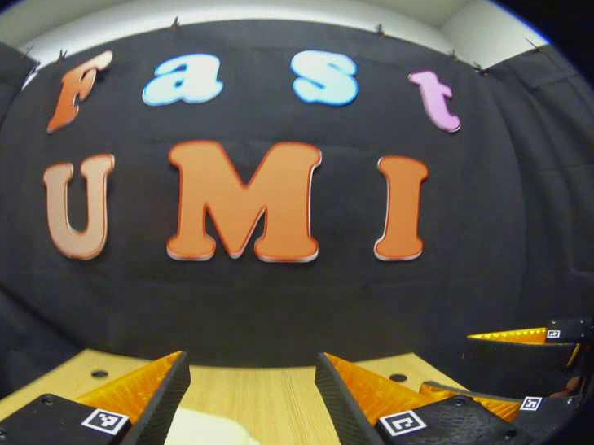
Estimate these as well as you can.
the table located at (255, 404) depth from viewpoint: 465 millimeters
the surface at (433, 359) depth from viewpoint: 776 millimeters
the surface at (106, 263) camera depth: 581 millimeters
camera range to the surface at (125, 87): 540 millimeters
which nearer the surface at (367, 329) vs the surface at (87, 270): the surface at (87, 270)
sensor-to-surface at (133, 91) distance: 547 millimeters
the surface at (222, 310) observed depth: 650 millimeters
